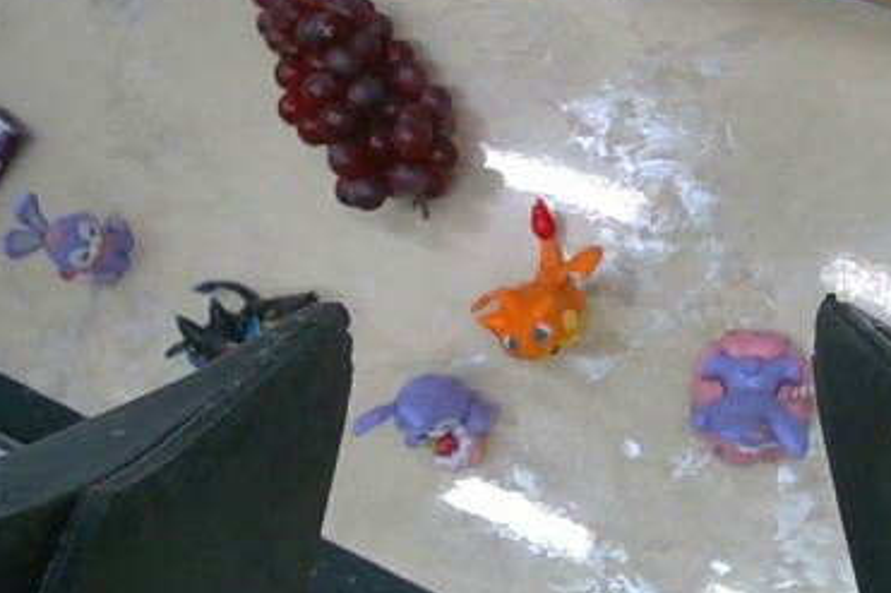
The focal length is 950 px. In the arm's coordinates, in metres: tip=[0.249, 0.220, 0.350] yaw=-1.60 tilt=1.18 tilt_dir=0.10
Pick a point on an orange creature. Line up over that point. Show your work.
Orange creature: at (536, 315)
Spot straight below the gripper: (777, 421)
Offset right in the image ≈ -0.111 m
Offset up in the image ≈ 0.052 m
Image right, in the arm's axes = (cos(yaw), sin(yaw)) = (cos(-1.60), sin(-1.60)) = (-0.029, -1.000)
Image up, in the arm's axes = (-sin(yaw), cos(yaw)) = (1.000, -0.029)
Move = offset right × image right + offset up × image up = -0.111 × (-0.029, -1.000) + 0.052 × (1.000, -0.029) = (0.055, 0.109) m
Target = tip + move = (0.249, 0.220) + (0.055, 0.109) = (0.304, 0.329) m
Distance to move = √(0.055² + 0.109²) = 0.122 m
Lined up already (within 0.02 m)? 0.122 ≥ 0.02, so no
